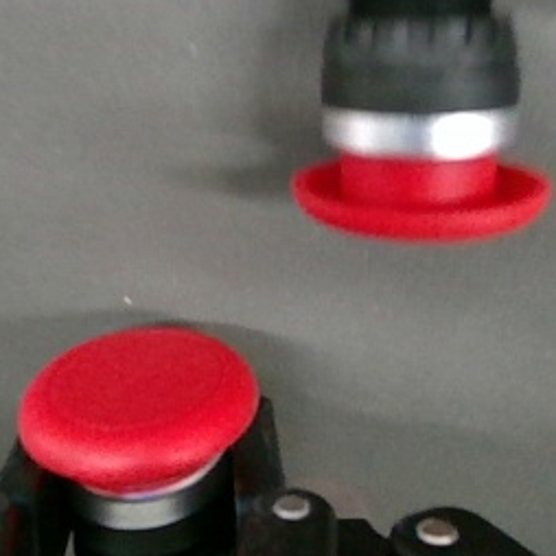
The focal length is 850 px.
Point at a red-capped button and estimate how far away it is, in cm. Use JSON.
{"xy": [130, 414], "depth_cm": 13.1}
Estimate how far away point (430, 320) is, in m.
0.159
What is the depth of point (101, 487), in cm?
12.4
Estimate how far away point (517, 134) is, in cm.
14.8
